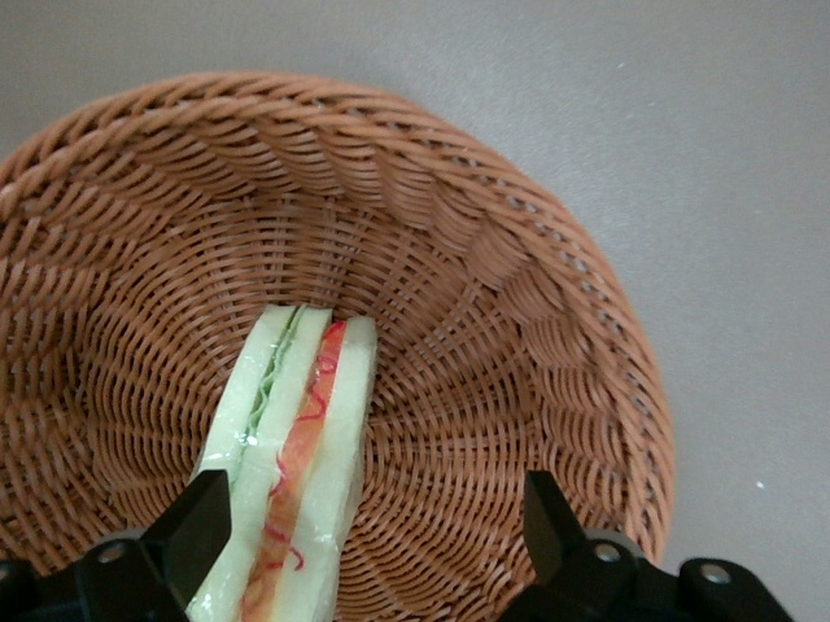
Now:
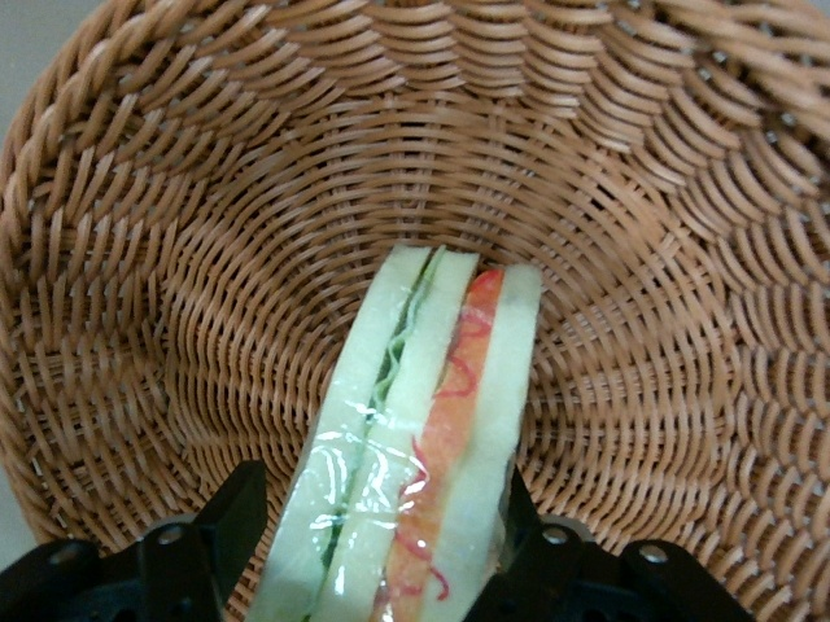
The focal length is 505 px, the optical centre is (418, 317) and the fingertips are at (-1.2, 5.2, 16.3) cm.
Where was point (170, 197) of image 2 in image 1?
[78, 286]
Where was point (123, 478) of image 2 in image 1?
[54, 527]
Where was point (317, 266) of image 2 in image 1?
[204, 331]
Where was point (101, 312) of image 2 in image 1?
[25, 385]
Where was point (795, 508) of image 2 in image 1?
[579, 483]
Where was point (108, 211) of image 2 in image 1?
[24, 304]
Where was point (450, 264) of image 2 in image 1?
[309, 319]
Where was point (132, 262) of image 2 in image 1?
[50, 341]
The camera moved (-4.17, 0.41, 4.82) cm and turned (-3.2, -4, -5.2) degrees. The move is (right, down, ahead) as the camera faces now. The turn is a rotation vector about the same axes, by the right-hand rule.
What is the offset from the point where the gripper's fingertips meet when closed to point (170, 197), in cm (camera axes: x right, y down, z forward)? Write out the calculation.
Match in image 1: (78, 286)
Lens distortion: small
Corrected for the turn = (78, 286) rotated by (3.2, 4, 5.2) degrees = (130, 231)
Parallax in x = 130 − 170 = -40 px
Pixels from centre = 130 − 418 = -288 px
Depth = (focal length × move right − pixels from centre × move ahead) ÷ parallax = (505 × (-4.17) − (-288) × 4.82) ÷ (-40) = (-2105.85 − (-1388.16)) ÷ (-40) = -717.69 ÷ (-40) = 17.9 cm
Right of the camera = (x − centre x) × depth ÷ focal length = (170 − 418) × 17.9 ÷ 505 = -8.8 cm
Down from the camera = (y − centre y) × depth ÷ focal length = (197 − 317) × 17.9 ÷ 505 = -4.3 cm
Offset = (right, down, depth) − fingertips = (-8.8, -4.3, 17.9) − (-1.2, 5.2, 16.3) = (-7.6, -9.5, 1.6) cm
Between the fingers? no
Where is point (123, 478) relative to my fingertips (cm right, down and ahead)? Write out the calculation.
Match in image 1: (54, 527)
Lens distortion: small
Corrected for the turn = (54, 527) rotated by (3.2, 4, 5.2) degrees = (96, 456)
Parallax in x = 96 − 123 = -27 px
Pixels from centre = 96 − 418 = -322 px
Depth = (focal length × move right − pixels from centre × move ahead) ÷ parallax = (505 × (-4.17) − (-322) × 4.82) ÷ (-27) = (-2105.85 − (-1552.04)) ÷ (-27) = -553.81 ÷ (-27) = 20.5 cm
Right of the camera = (x − centre x) × depth ÷ focal length = (123 − 418) × 20.5 ÷ 505 = -12.0 cm
Down from the camera = (y − centre y) × depth ÷ focal length = (478 − 317) × 20.5 ÷ 505 = 6.5 cm
Offset = (right, down, depth) − fingertips = (-12.0, 6.5, 20.5) − (-1.2, 5.2, 16.3) = (-10.8, 1.3, 4.2) cm
Between the fingers? no
